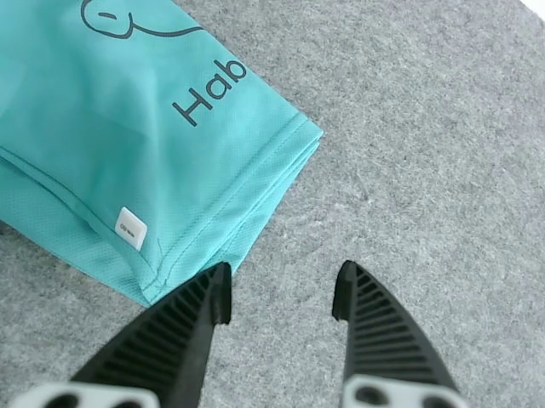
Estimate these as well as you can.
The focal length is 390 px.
- What distance is the spot at pixel [241, 161] from the camera at (cm)? Number only.
= 21.1
- Kindly provide the distance between the spot at pixel [326, 126] and the spot at pixel [356, 285]. (in cm) Number only.
= 16.5
- depth of the spot at pixel [363, 375]
(in cm) Number only.
= 8.1
- How far does the camera sit from the spot at pixel [51, 136] (cm)? Number only.
= 19.1
- depth of the spot at pixel [356, 285]
(in cm) Number only.
= 11.2
